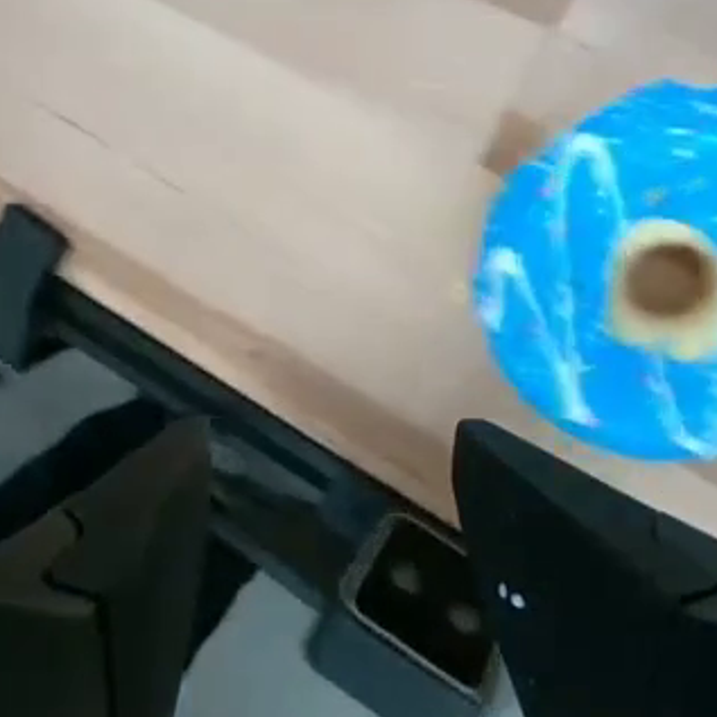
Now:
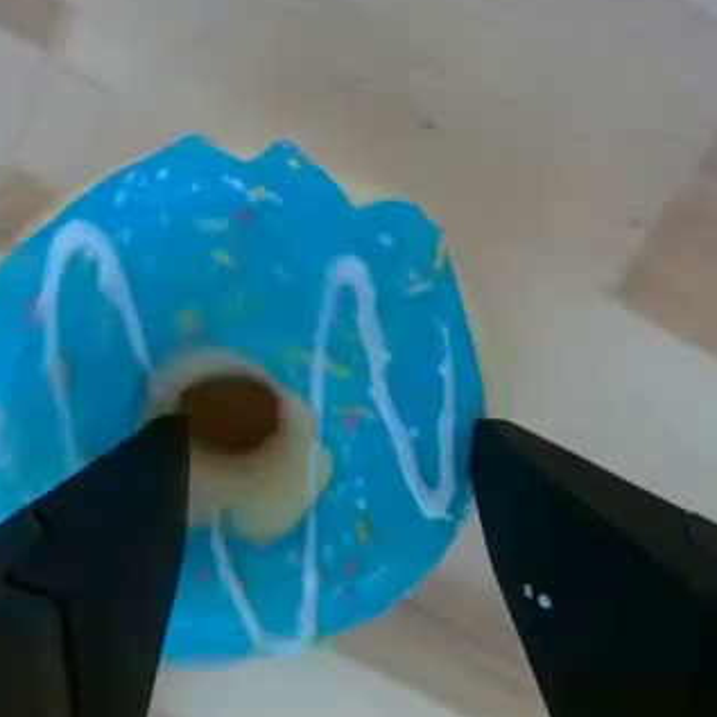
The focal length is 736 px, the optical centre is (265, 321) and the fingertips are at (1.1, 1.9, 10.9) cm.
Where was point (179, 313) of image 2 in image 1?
[647, 193]
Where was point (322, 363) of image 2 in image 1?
out of view
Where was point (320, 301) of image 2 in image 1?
out of view
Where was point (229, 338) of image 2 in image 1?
[681, 213]
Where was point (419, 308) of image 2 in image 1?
out of view
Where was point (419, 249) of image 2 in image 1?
out of view
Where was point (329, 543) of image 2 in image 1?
out of view
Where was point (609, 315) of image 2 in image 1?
out of view
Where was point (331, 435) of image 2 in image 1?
out of view
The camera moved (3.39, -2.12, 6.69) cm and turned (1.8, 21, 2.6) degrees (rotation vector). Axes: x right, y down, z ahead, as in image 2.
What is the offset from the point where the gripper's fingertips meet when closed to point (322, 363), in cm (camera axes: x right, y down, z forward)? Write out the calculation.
In image 1: out of view, so can't triangulate
Depth by eye ≈ 10.6 cm
Right of the camera = (x − centre x) × depth / focal length = (322 − 265) × 10.6 / 736 = 0.8 cm
Down from the camera = (y − centre y) × depth / focal length = (363 − 321) × 10.6 / 736 = 0.6 cm
From the fingertips = (right, down, depth) − fingertips = (0.8, 0.6, 10.6) − (1.1, 1.9, 10.9) = (-0.3, -1.3, -0.3) cm
Would the fingertips close on that exact spot? maybe
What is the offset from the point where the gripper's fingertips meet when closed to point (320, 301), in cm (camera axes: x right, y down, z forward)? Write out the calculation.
In image 1: out of view, so can't triangulate
Depth by eye ≈ 10.4 cm
Right of the camera = (x − centre x) × depth / focal length = (320 − 265) × 10.4 / 736 = 0.8 cm
Down from the camera = (y − centre y) × depth / focal length = (301 − 321) × 10.4 / 736 = -0.3 cm
From the fingertips = (right, down, depth) − fingertips = (0.8, -0.3, 10.4) − (1.1, 1.9, 10.9) = (-0.3, -2.2, -0.5) cm
Would the fingertips close on that exact spot? no
